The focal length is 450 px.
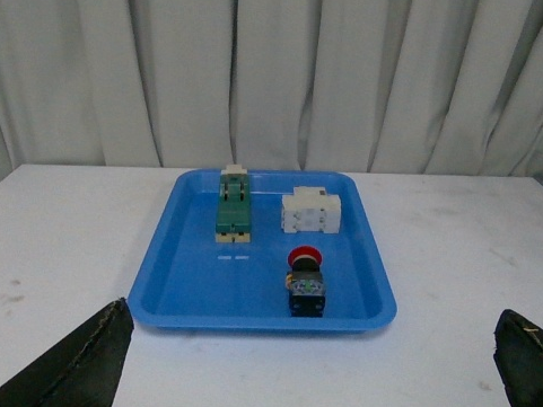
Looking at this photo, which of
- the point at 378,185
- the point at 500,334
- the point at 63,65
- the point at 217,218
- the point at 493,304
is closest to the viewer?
the point at 500,334

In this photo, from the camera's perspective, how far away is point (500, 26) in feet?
2.01

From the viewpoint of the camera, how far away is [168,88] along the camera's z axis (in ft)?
2.18

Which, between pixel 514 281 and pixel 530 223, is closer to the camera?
pixel 514 281

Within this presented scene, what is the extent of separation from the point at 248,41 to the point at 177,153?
0.21 metres

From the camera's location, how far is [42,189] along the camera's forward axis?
692mm

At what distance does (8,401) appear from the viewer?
0.07m

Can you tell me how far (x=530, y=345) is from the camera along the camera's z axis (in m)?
0.09

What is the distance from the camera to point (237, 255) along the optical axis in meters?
0.56

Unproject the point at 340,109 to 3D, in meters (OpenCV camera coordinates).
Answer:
(0.104, -0.142, 0.688)

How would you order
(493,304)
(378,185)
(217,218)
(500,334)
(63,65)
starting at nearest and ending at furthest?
(500,334) < (493,304) < (217,218) < (63,65) < (378,185)

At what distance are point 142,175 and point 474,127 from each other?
53.2cm

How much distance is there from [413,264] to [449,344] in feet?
0.42

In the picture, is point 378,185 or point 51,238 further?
point 378,185

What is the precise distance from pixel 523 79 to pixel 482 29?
0.10 metres

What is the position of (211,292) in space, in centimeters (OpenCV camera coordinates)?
(-6.6, 9.9, 49.6)

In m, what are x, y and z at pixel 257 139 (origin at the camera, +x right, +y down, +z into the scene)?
(-0.022, -0.102, 0.716)

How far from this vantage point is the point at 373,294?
0.47m

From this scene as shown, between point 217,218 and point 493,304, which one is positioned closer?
point 493,304

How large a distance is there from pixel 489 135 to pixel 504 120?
3.3 cm

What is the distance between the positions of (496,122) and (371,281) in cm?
38.8

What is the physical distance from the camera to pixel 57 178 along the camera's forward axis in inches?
28.44

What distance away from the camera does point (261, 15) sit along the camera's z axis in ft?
1.99
